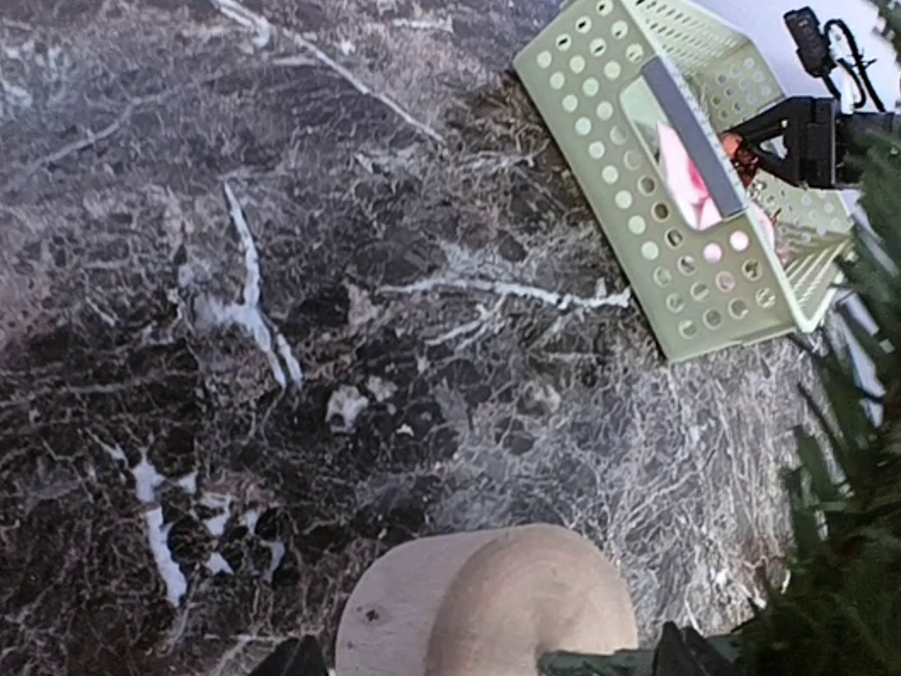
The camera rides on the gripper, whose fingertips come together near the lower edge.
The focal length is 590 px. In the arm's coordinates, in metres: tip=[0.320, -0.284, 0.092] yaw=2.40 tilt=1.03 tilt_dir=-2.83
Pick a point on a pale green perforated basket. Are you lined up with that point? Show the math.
Pale green perforated basket: pixel (714, 288)
Spot straight below the gripper: (314, 636)
Gap right in the image: about 0.164 m
Gap up in the image: about 0.147 m
Image right, in the arm's axes = (cos(yaw), sin(yaw)) = (cos(2.40), sin(2.40)) = (-0.737, 0.675)
Image up, in the arm's axes = (-sin(yaw), cos(yaw)) = (-0.675, -0.737)
Move = gap right * image right + gap up * image up = 0.164 * (-0.737, 0.675) + 0.147 * (-0.675, -0.737) = (-0.220, 0.002) m
New position = tip + move = (0.320, -0.284) + (-0.220, 0.002) = (0.100, -0.282) m
Length of the move = sqrt((-0.220)^2 + 0.002^2) = 0.220 m
Lined up (within 0.02 m)? 0.220 >= 0.02, so no
